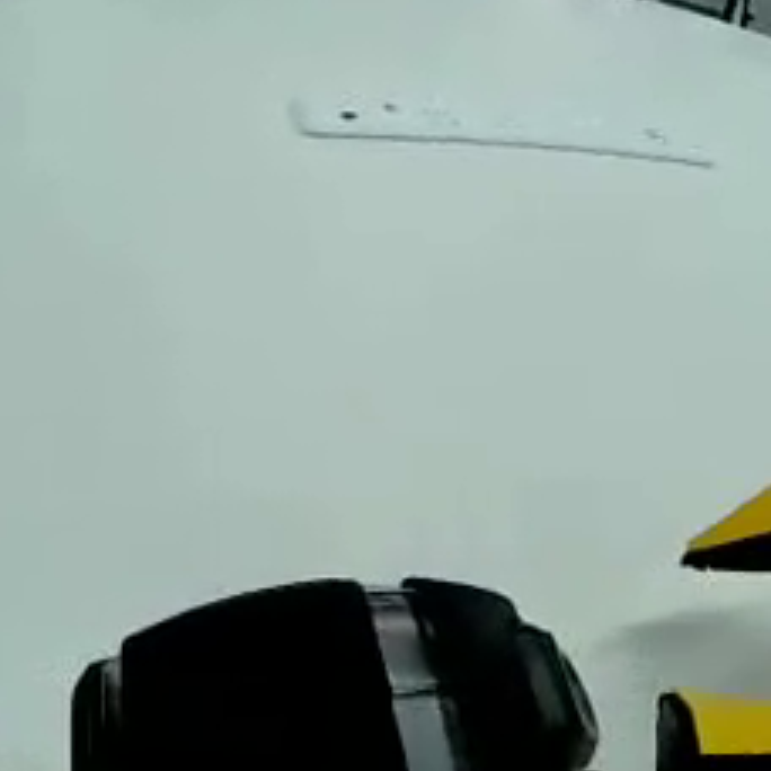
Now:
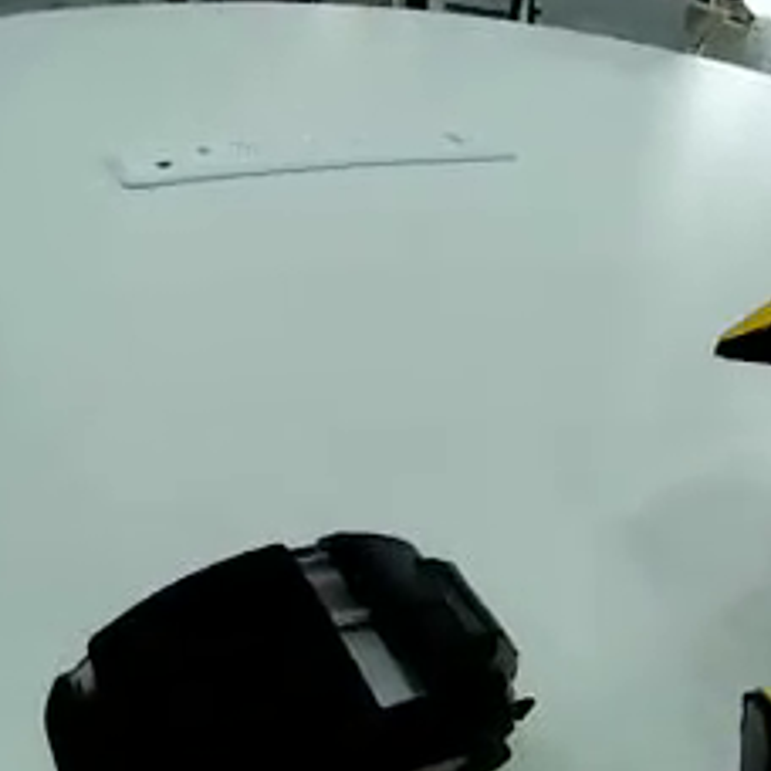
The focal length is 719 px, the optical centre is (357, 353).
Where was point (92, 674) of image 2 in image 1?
[121, 680]
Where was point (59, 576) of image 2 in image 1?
[148, 532]
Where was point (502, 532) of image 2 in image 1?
[621, 574]
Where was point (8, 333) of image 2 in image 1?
[153, 269]
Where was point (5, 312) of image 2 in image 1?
[154, 247]
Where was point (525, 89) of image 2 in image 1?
[730, 96]
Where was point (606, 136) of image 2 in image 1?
out of view
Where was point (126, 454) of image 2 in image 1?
[248, 417]
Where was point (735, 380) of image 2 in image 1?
out of view
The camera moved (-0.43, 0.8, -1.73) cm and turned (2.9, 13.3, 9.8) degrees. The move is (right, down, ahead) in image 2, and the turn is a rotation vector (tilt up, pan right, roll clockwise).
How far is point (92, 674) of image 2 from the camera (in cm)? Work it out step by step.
Same point in image 1: (121, 680)
Lens distortion: too large to triangulate
Depth ≈ 10.1 cm
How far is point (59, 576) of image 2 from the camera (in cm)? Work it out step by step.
Same point in image 1: (148, 532)
Lens distortion: too large to triangulate
Depth ≈ 19.0 cm
